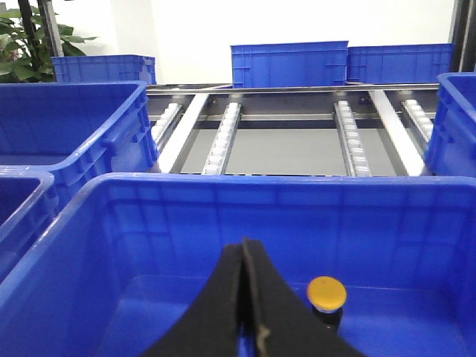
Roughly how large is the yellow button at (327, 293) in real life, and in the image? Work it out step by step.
True size ~ 3.8 cm
Endpoints: (307, 293), (346, 293)
Apparent size = 346 - 307 = 39 px
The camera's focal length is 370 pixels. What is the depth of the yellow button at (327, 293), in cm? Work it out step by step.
Depth = focal length * true size / apparent size = 370 * 3.8 / 39 = 36.1 cm
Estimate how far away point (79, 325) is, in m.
0.380
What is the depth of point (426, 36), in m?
2.262
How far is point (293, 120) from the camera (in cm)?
106.5
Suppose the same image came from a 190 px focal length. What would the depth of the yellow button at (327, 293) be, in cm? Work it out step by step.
Depth = focal length * true size / apparent size = 190 * 3.8 / 39 = 18.5 cm
